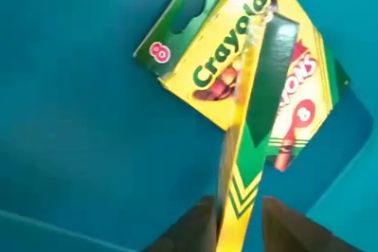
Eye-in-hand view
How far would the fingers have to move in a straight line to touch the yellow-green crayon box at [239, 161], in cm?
2.5
